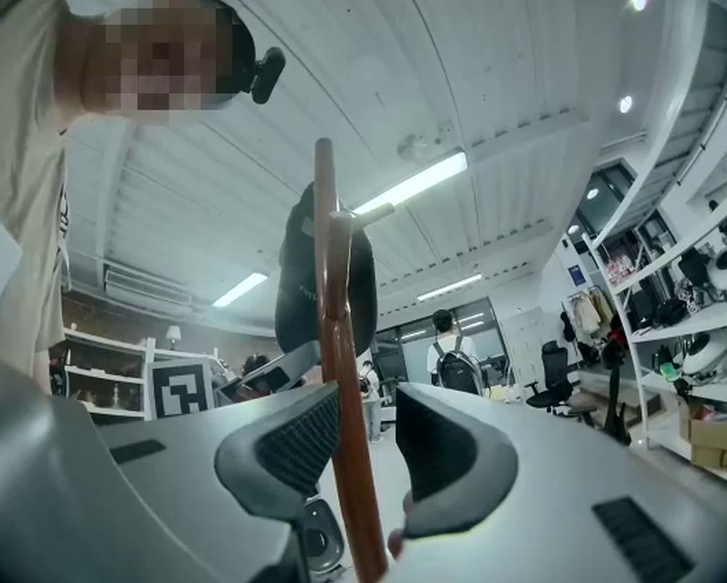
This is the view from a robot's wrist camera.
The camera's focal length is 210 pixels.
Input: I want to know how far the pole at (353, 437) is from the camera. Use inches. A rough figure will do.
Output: 6 in
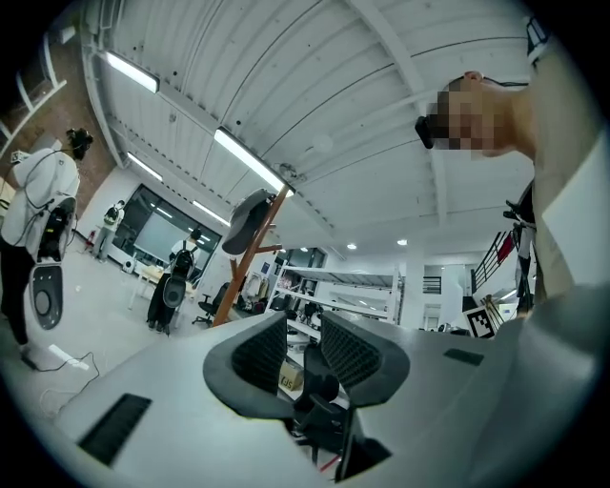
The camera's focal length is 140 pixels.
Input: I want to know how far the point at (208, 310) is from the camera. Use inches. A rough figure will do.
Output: 104 in
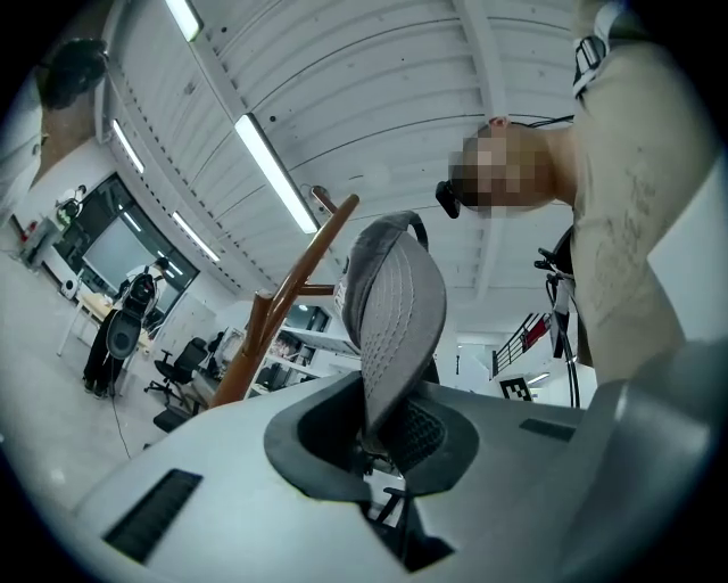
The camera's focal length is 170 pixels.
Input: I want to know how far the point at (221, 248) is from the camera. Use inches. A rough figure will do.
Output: 115 in
